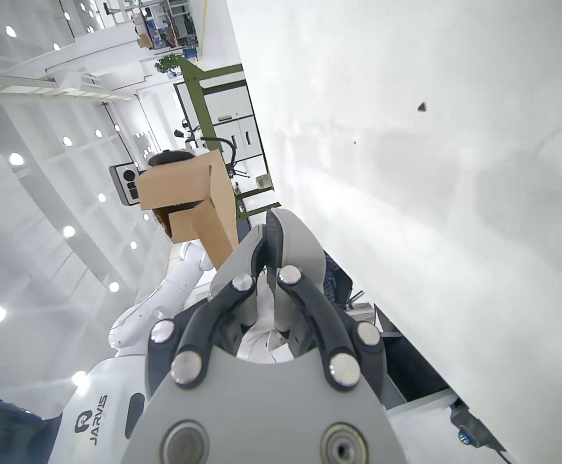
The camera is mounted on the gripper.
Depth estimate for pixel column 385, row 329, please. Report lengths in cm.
Looks like 83.9 centimeters.
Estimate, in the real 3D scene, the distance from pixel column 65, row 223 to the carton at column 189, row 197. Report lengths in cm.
534.9 centimeters or so.
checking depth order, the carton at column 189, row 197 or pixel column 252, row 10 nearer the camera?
The nearer one is the carton at column 189, row 197.
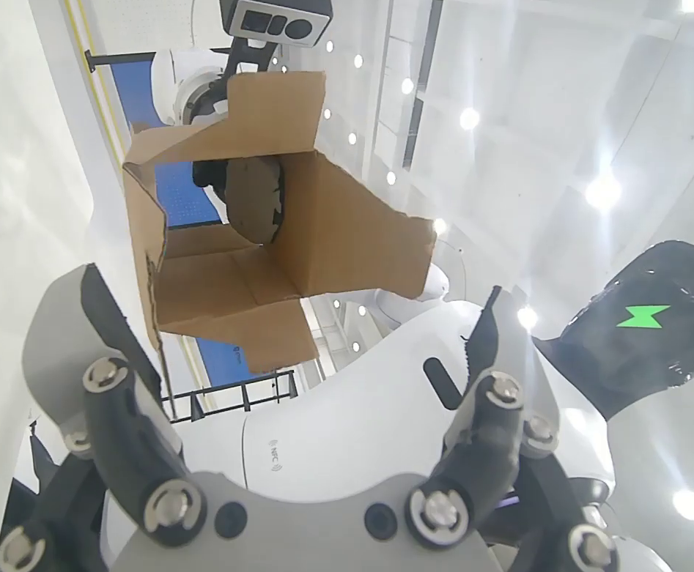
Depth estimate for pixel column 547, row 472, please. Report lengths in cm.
Looks like 7.2 centimeters.
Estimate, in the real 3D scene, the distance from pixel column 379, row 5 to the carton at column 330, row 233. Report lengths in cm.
635.6 centimeters or so.
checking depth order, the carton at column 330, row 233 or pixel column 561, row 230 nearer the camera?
The nearer one is the carton at column 330, row 233.
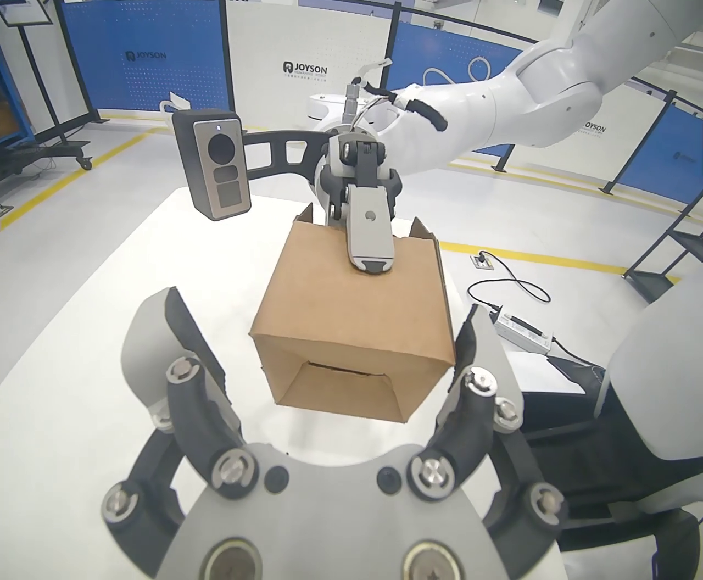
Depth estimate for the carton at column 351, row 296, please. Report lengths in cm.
Looks like 11.5 centimeters.
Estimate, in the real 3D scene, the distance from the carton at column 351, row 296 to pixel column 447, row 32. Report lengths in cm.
309.7 centimeters or so.
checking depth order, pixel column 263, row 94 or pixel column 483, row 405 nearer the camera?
The nearer one is pixel column 483, row 405.
